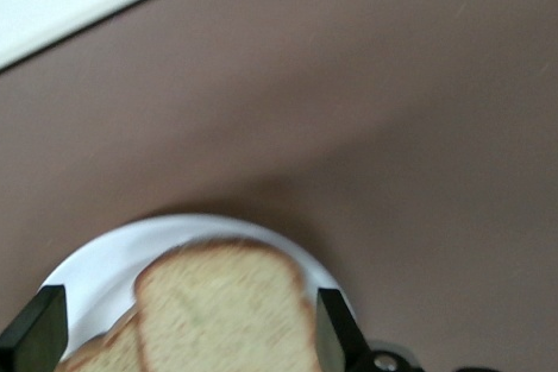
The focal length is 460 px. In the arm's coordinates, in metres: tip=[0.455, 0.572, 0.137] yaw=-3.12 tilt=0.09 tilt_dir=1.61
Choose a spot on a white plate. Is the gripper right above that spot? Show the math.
White plate: at (96, 276)
Where the gripper would land: (206, 182)
Error right in the picture ~ -0.069 m
Error up in the picture ~ -0.053 m
Picture right, in the arm's axes = (cos(yaw), sin(yaw)) = (cos(-3.12), sin(-3.12)) = (-1.000, -0.022)
Picture up, in the arm's axes = (-sin(yaw), cos(yaw)) = (0.022, -1.000)
Move = error right * picture right + error up * picture up = -0.069 * (-1.000, -0.022) + (-0.053) * (0.022, -1.000) = (0.068, 0.055) m
New position = tip + move = (0.455, 0.572) + (0.068, 0.055) = (0.523, 0.627) m
Length of the move = sqrt(0.068**2 + 0.055**2) = 0.087 m
Lined up (within 0.02 m)? 0.087 >= 0.02, so no
